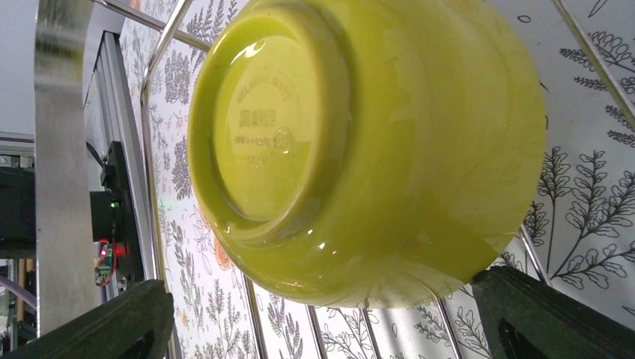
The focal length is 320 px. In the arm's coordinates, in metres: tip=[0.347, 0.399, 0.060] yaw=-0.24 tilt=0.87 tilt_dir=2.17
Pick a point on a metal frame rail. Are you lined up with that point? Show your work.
Metal frame rail: at (582, 39)
Spot straight below the gripper: (325, 296)
Gap right in the picture ≈ 0.061 m
Gap up in the picture ≈ 0.077 m
Picture right, in the arm's axes = (cos(yaw), sin(yaw)) = (cos(-0.24), sin(-0.24)) = (0.971, -0.238)
Picture up, in the arm's axes = (-sin(yaw), cos(yaw)) = (0.238, 0.971)
Move = gap right × picture right + gap up × picture up = 0.061 × (0.971, -0.238) + 0.077 × (0.238, 0.971) = (0.078, 0.060) m
Target = tip + move = (0.347, 0.399) + (0.078, 0.060) = (0.425, 0.459) m
Length of the move = √(0.078² + 0.060²) = 0.098 m
Lined up (within 0.02 m)? 0.098 ≥ 0.02, so no
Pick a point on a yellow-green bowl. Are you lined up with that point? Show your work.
Yellow-green bowl: at (367, 129)
Spot straight below the gripper: (325, 296)
Gap right in the picture ≈ 0.026 m
Gap up in the picture ≈ 0.044 m
Picture right, in the arm's axes = (cos(yaw), sin(yaw)) = (cos(-0.24), sin(-0.24)) = (0.971, -0.238)
Picture up, in the arm's axes = (-sin(yaw), cos(yaw)) = (0.238, 0.971)
Move = gap right × picture right + gap up × picture up = 0.026 × (0.971, -0.238) + 0.044 × (0.238, 0.971) = (0.036, 0.037) m
Target = tip + move = (0.347, 0.399) + (0.036, 0.037) = (0.383, 0.436) m
Length of the move = √(0.036² + 0.037²) = 0.052 m
Lined up (within 0.02 m)? 0.052 ≥ 0.02, so no
